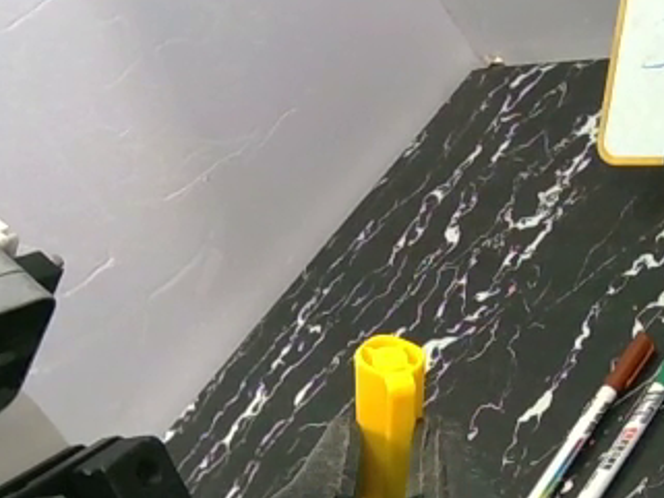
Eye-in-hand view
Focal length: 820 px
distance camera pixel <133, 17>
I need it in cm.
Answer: Somewhere near 77.5 cm.
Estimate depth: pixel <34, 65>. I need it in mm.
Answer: I'd estimate 740 mm.
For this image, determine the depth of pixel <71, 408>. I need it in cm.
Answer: It's roughly 78.0 cm from the lens.
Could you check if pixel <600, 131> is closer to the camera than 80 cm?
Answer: Yes
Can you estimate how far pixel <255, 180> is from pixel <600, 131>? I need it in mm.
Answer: Just about 368 mm.
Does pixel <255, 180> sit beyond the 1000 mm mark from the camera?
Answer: No
